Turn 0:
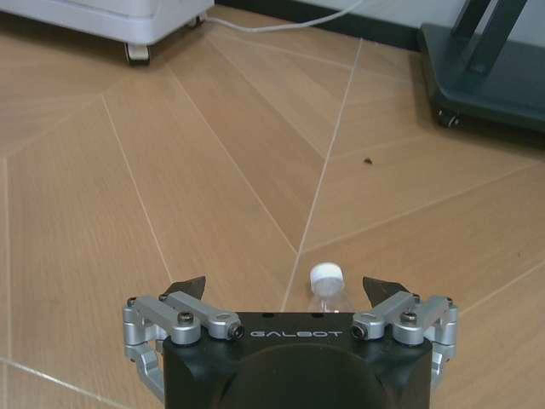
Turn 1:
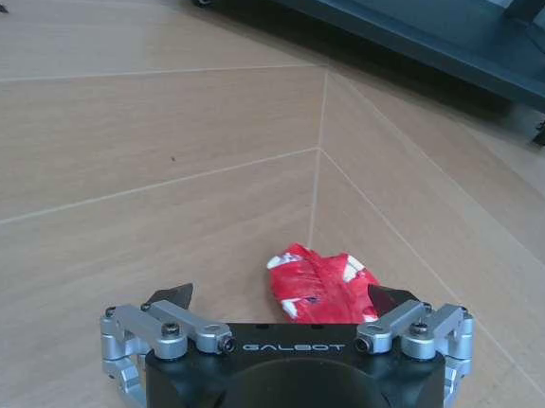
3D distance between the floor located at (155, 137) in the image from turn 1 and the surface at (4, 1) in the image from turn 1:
228 millimetres
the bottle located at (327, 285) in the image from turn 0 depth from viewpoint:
324 millimetres
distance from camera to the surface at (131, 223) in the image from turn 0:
390 millimetres
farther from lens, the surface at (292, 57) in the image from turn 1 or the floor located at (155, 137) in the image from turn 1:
the surface at (292, 57) in the image from turn 1
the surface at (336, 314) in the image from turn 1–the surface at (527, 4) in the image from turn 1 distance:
801 millimetres
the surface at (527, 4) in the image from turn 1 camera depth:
714 millimetres
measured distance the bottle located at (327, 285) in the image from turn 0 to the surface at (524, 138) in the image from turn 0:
604 millimetres
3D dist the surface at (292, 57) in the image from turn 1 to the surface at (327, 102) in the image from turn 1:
95 millimetres
